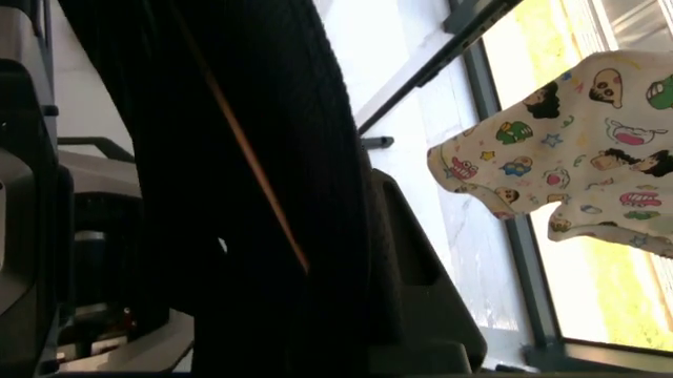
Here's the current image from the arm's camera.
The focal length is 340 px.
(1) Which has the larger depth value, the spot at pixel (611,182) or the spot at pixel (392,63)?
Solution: spot at pixel (392,63)
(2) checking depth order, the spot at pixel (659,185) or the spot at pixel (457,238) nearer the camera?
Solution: spot at pixel (659,185)
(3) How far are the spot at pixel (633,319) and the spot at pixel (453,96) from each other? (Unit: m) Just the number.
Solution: 1.07
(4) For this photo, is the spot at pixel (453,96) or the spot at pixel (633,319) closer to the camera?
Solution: spot at pixel (633,319)
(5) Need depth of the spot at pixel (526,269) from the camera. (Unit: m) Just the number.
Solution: 1.43
